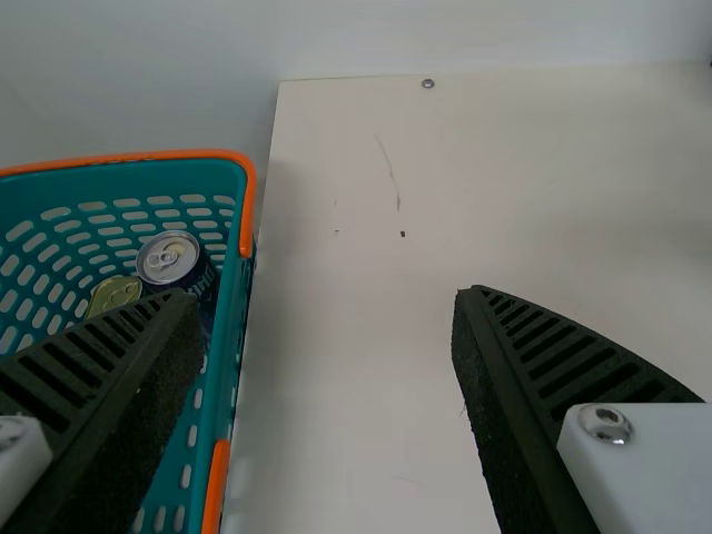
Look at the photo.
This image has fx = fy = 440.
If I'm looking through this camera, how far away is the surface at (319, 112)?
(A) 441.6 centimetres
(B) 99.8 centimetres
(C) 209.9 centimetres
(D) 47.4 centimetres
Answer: D
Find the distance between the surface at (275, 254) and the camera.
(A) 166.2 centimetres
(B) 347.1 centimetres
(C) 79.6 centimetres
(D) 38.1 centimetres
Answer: D
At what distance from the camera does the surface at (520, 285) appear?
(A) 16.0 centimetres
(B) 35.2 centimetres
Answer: B
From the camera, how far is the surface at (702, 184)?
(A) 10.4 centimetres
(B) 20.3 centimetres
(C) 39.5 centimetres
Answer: C
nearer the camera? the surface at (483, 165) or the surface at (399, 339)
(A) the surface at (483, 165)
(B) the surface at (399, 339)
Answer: B
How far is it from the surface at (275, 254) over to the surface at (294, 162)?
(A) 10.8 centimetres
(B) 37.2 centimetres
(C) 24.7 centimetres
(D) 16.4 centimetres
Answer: A
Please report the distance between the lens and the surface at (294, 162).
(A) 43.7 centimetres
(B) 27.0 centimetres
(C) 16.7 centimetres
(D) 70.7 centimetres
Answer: A
